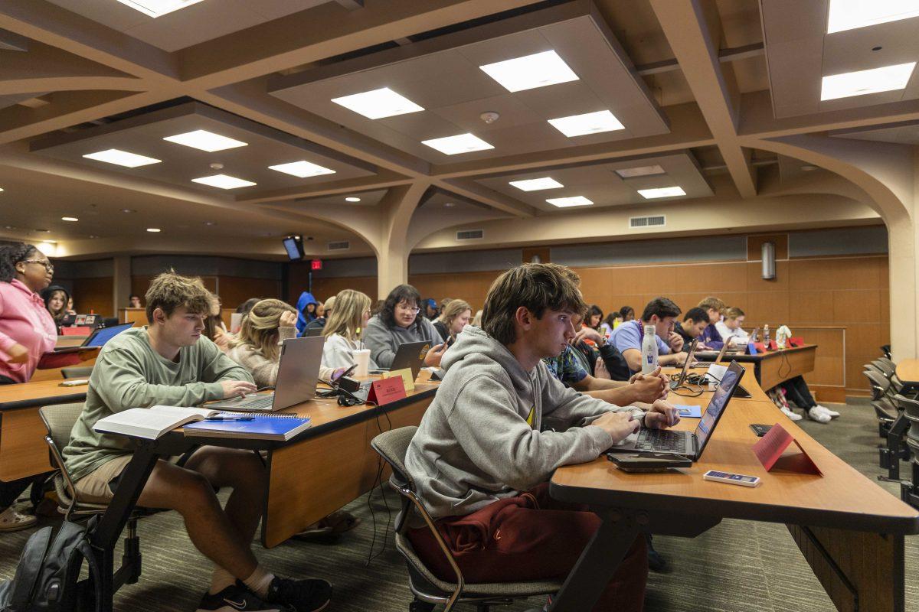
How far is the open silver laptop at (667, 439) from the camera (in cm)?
148.7
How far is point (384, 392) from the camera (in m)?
2.33
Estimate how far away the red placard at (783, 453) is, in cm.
131.0
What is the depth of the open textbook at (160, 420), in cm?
170.2
